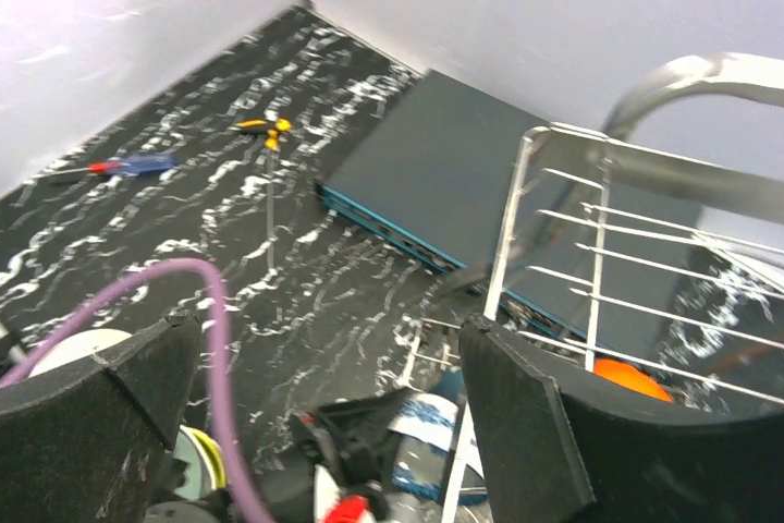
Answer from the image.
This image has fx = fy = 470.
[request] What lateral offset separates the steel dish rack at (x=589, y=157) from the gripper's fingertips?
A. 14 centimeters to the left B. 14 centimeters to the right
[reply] B. 14 centimeters to the right
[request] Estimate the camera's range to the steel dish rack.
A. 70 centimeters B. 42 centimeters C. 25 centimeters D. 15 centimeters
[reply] C. 25 centimeters
